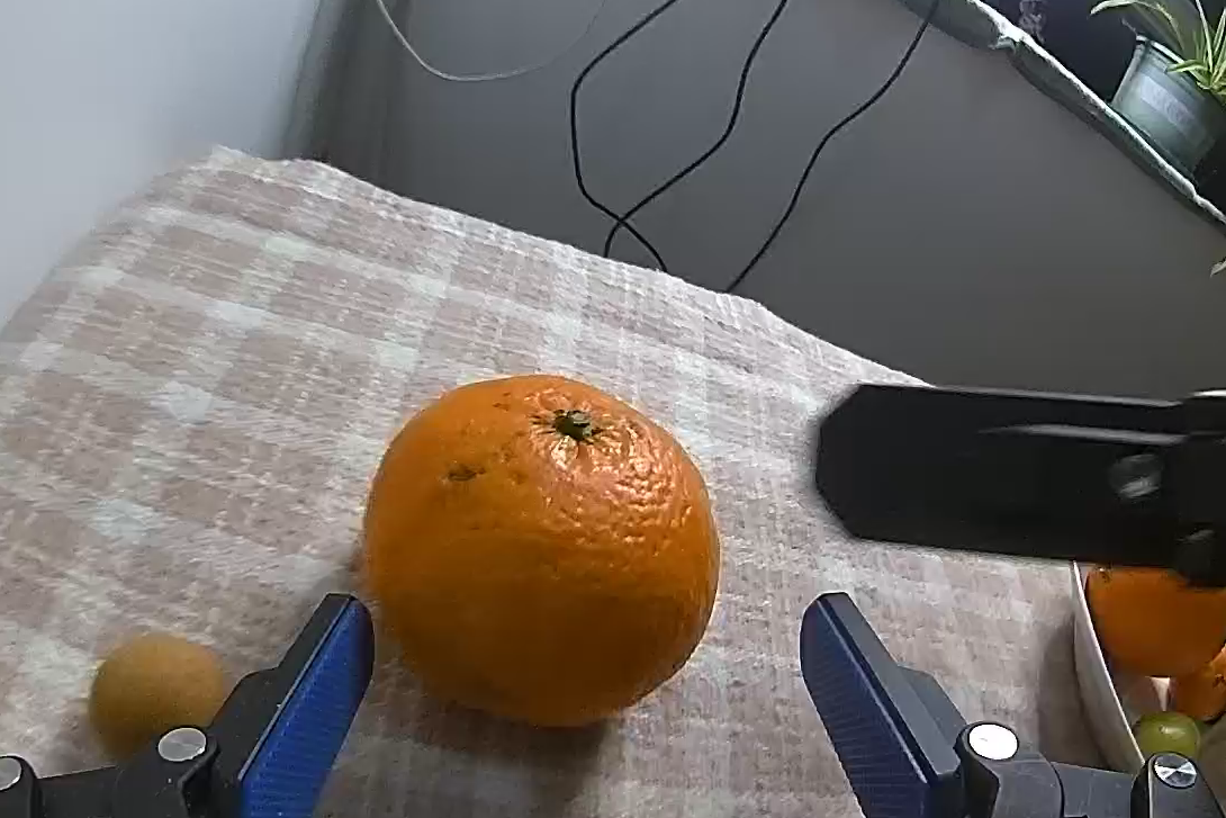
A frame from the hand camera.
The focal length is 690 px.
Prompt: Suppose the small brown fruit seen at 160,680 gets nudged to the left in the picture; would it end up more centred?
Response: no

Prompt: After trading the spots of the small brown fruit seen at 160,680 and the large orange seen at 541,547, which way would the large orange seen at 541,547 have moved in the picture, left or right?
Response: left

